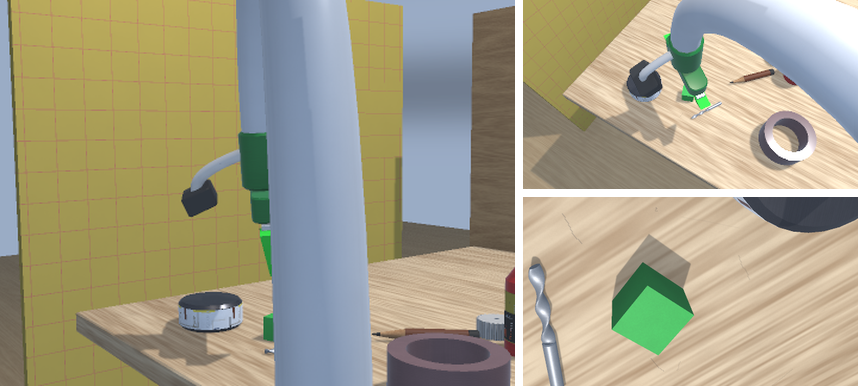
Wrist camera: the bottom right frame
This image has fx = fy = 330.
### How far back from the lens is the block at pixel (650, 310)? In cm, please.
15.8

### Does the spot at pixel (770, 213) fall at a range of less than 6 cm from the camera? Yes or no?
No.

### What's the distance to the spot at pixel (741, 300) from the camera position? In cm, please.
20.1

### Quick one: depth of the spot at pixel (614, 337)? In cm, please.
19.5

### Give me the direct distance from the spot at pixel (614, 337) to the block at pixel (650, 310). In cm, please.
4.9

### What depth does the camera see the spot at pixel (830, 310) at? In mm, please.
218

